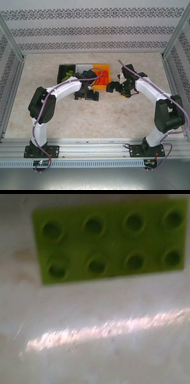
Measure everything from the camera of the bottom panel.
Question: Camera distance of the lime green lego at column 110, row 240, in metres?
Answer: Approximately 0.102 metres.

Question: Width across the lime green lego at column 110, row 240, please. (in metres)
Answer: Approximately 0.030 metres.

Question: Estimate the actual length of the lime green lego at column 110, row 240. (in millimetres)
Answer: Approximately 62 millimetres.

